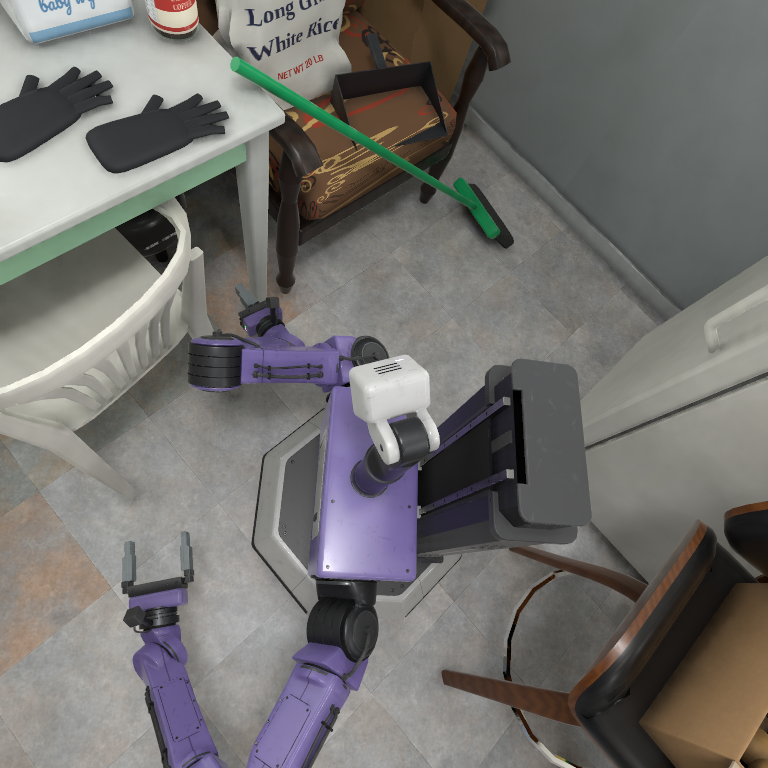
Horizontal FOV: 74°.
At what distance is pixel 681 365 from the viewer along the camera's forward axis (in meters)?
1.027

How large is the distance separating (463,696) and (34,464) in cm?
124.1

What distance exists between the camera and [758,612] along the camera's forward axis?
75.6 cm

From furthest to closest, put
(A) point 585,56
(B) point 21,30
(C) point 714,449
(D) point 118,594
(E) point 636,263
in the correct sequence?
(E) point 636,263, (A) point 585,56, (D) point 118,594, (C) point 714,449, (B) point 21,30

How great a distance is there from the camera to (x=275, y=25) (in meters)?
1.102

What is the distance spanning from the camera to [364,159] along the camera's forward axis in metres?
1.298

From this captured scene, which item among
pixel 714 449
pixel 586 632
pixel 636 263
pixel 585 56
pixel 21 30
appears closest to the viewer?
pixel 21 30

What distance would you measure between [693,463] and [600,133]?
113.7cm

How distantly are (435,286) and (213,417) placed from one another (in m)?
0.831

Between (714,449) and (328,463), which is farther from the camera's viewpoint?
(714,449)

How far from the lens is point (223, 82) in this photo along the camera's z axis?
0.872 metres

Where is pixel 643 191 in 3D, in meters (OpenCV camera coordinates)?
(0.844, -0.626, 1.668)

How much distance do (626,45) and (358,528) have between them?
5.006ft

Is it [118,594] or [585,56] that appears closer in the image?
[118,594]

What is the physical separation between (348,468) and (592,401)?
0.837 meters

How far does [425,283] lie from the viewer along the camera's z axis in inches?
67.94

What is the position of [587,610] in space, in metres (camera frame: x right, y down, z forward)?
(0.577, 0.642, 1.453)

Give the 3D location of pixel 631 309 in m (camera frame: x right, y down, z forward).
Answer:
(0.902, -0.271, 1.867)

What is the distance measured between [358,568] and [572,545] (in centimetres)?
91.2

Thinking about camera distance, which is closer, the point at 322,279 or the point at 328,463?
the point at 328,463

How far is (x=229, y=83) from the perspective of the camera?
0.874 metres

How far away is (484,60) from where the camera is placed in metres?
1.329

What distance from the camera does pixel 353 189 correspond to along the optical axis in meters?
1.326
